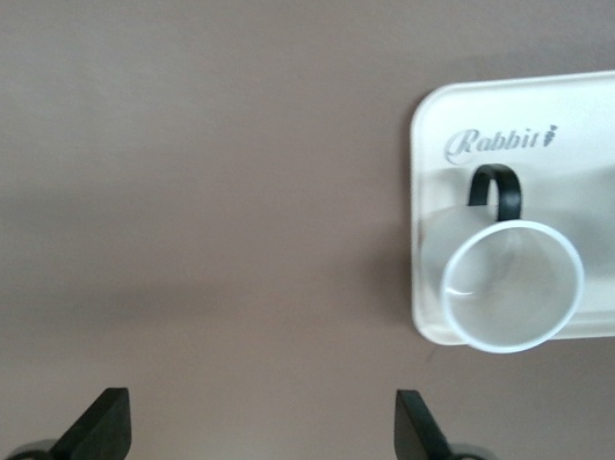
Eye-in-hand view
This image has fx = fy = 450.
Which side, left or right, should the arm veer to deliberately nudge the handle at 509,190?
Right

If the picture stays fixed, which way must the frame move to put the handle at 509,190 in the centre, right or left?
Right

